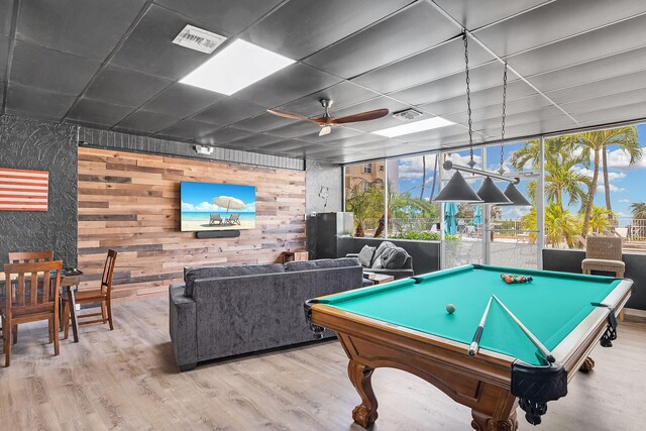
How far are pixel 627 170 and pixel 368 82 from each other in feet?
23.5

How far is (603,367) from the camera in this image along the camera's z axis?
3264mm

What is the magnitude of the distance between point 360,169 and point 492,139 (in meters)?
4.16

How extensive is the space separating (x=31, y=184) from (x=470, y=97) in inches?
228

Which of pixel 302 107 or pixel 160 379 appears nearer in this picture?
pixel 160 379

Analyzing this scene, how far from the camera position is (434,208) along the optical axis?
8.84 meters

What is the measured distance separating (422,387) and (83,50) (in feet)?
12.7

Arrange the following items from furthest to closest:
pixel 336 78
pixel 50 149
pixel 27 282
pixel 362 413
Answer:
pixel 50 149 > pixel 27 282 > pixel 336 78 > pixel 362 413

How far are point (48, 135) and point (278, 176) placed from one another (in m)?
4.08

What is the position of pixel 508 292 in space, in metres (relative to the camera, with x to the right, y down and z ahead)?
(1.38, 0.57, 2.69)

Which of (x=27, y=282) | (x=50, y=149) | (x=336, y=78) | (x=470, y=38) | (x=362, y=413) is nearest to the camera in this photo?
(x=362, y=413)

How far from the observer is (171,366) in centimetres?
330

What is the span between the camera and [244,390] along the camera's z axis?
2848 millimetres

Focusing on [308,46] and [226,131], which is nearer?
[308,46]

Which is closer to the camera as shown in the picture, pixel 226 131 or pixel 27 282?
pixel 27 282

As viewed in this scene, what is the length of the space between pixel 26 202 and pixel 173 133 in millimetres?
2196

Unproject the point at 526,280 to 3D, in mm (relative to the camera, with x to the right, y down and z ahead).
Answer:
(1743, 554, 3088)

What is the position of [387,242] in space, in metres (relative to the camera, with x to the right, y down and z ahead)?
(1.20, 0.51, 6.75)

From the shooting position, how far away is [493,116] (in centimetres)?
491

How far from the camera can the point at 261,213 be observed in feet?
25.2

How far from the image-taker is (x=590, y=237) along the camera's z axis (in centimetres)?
512

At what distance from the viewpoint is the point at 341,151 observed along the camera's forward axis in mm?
7480

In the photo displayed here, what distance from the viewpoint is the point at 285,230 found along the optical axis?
8094 millimetres
